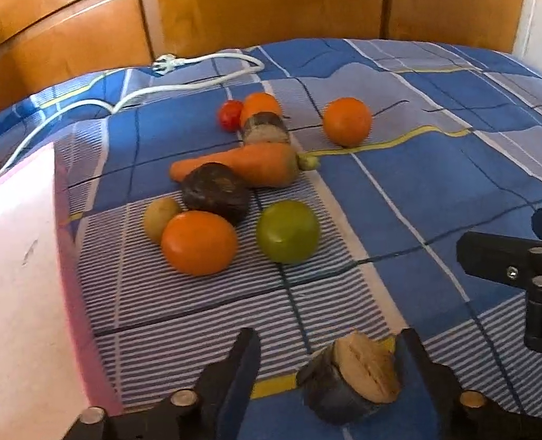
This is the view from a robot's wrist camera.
Operator: Looking at this photo, would you say the bed at [461, 177] is nearer to the camera than the small red fruit at [230, 115]?
A: Yes
B: No
Robot: A: Yes
Operator: Can you tell how far the carrot at [245, 164] is from the camera?
A: 20.3 centimetres
B: 44.1 centimetres
Robot: A: 20.3 centimetres
Operator: Need depth of the small yellowish fruit at [160, 217] from the camera.
A: 9.5 centimetres
B: 62.4 centimetres
C: 33.3 centimetres
D: 17.8 centimetres
Robot: D: 17.8 centimetres
Operator: What margin of depth does the spot at [223, 197] have over the spot at [446, 335]?
A: 2.7 centimetres
B: 1.3 centimetres
C: 5.5 centimetres
Robot: C: 5.5 centimetres
Operator: Depth reading at the spot at [235, 262]?
A: 17.2 centimetres
B: 36.4 centimetres
Robot: A: 17.2 centimetres
Operator: Does the green fruit at [287, 231] fall at a range of less than 8 centimetres from the camera?
A: No
B: Yes
Robot: A: No
